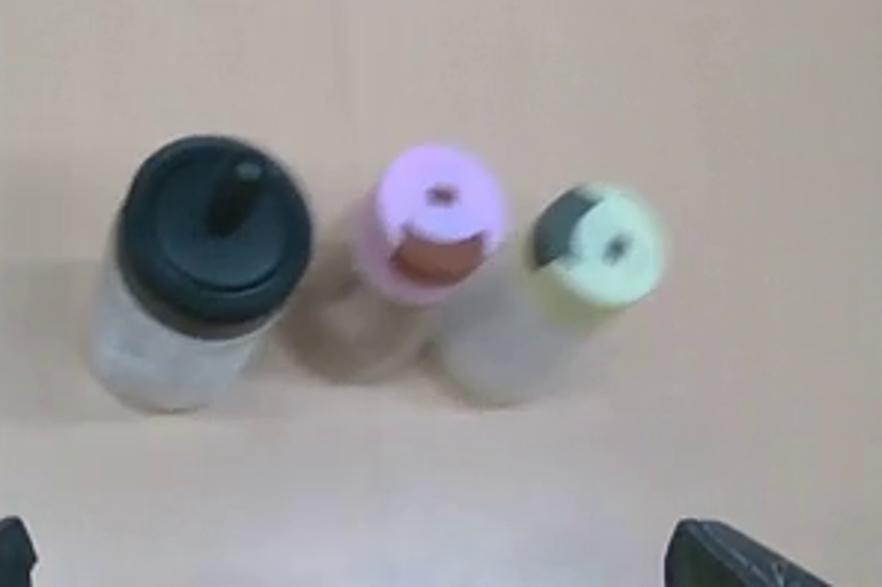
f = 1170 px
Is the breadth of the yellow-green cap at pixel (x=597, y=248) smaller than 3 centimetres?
no
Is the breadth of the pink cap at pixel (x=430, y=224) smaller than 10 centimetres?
yes
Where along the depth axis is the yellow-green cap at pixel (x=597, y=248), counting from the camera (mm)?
409 millimetres or so.
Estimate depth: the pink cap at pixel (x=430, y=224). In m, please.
Looks like 0.390 metres.
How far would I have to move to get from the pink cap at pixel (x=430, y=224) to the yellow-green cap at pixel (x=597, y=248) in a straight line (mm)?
roughly 62 millimetres
